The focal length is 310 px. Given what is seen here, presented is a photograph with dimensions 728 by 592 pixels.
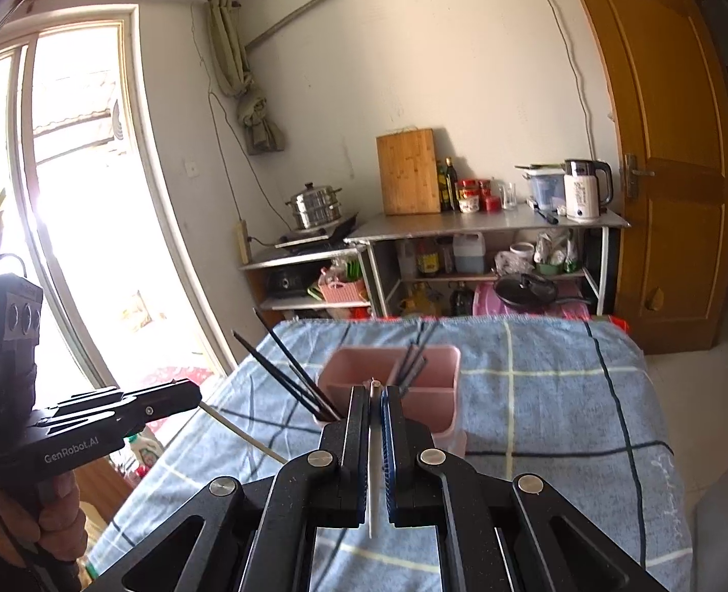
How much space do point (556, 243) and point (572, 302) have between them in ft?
1.02

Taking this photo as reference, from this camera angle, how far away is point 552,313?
116.6 centimetres

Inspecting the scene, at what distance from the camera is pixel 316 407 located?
317 millimetres

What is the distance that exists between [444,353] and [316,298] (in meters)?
1.31

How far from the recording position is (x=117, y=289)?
115.54 inches

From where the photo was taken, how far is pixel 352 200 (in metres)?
1.75

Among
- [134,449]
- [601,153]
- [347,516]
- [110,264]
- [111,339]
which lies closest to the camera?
[347,516]

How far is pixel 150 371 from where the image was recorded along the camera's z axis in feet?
7.40

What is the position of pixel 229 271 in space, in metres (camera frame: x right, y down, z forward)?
(-0.708, -0.138, 1.550)

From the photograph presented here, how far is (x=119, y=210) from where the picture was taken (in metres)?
2.30

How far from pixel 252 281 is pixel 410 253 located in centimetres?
88.4

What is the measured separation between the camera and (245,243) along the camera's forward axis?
1595 mm

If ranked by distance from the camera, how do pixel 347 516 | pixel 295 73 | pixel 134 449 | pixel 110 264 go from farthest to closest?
1. pixel 110 264
2. pixel 295 73
3. pixel 134 449
4. pixel 347 516

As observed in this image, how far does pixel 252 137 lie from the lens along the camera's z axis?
1634mm

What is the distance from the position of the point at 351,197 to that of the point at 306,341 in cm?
126.2

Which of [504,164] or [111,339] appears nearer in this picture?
[504,164]

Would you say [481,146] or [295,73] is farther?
[295,73]

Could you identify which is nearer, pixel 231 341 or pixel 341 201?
pixel 231 341

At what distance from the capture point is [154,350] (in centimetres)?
265.0

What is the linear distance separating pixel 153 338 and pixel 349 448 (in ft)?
12.32

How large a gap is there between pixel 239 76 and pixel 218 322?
4.514 feet

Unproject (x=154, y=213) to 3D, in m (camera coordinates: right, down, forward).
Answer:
(-0.996, -0.409, 1.220)

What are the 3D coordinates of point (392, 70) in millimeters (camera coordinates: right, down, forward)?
(141, -1187, 1334)
